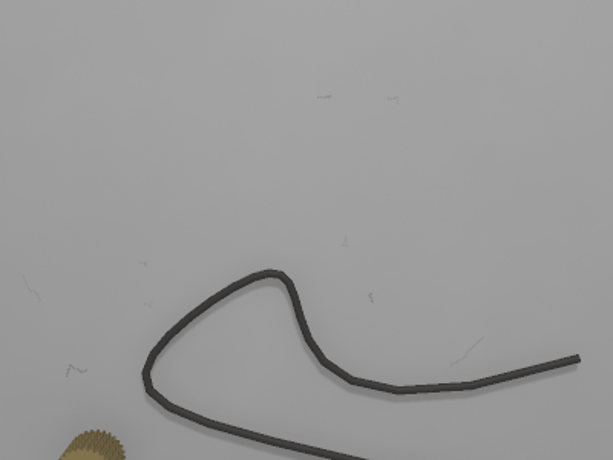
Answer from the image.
Distance (the gear at 94,456, the spot at 468,213) = 7 inches.
distance from camera to the spot at 52,390 = 11 inches.
estimated depth of the gear at 94,456 = 11 inches.
the spot at 25,276 depth value = 11 inches.
direct distance the spot at 28,235–the spot at 472,396 = 8 inches.
depth at the spot at 468,213 = 11 inches.
the spot at 23,316 z distance from camera = 11 inches.
